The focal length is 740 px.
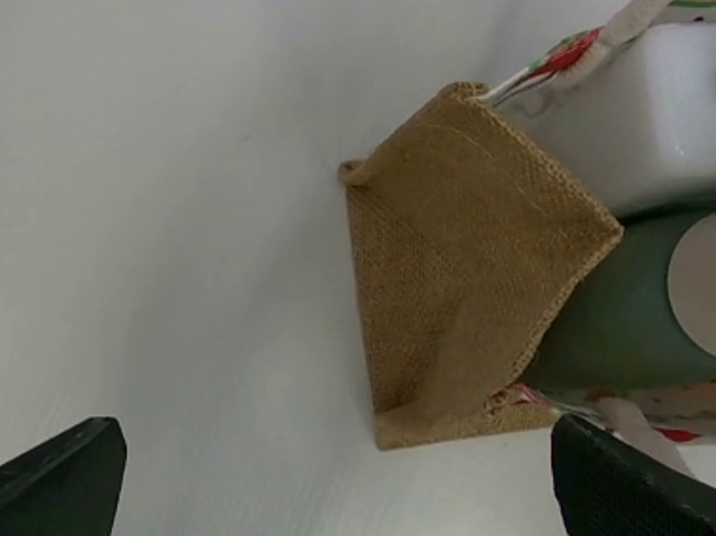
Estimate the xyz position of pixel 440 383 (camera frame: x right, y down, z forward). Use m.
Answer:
(0.033, 0.047, 0.297)

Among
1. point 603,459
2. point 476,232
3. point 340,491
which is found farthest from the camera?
point 340,491

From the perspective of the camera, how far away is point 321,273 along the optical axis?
0.361m

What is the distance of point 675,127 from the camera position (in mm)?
217

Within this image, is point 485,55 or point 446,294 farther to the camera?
point 485,55

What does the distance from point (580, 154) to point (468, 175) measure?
0.037 metres

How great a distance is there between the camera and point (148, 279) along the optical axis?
13.68 inches

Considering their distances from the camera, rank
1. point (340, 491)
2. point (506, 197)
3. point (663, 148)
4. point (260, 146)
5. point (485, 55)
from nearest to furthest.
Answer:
1. point (663, 148)
2. point (506, 197)
3. point (340, 491)
4. point (260, 146)
5. point (485, 55)

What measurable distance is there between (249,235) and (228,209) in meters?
0.016

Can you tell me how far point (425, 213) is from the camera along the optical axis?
31.8cm

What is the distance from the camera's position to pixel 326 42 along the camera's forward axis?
0.383 m

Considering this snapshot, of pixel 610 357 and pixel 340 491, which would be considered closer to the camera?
pixel 610 357

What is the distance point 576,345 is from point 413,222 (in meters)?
0.095

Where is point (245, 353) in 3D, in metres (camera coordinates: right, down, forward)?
(-0.054, 0.041, 0.348)

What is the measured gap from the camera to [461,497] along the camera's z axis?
0.352m

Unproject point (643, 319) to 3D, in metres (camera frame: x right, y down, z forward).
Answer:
(0.091, 0.017, 0.240)

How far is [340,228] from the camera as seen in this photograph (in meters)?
0.367

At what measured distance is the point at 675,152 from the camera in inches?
8.50

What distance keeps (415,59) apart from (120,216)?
168 mm

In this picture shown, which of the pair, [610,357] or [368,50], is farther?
[368,50]

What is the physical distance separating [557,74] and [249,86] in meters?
0.176

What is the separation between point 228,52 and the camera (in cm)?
37.4

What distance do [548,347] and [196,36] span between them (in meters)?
0.227
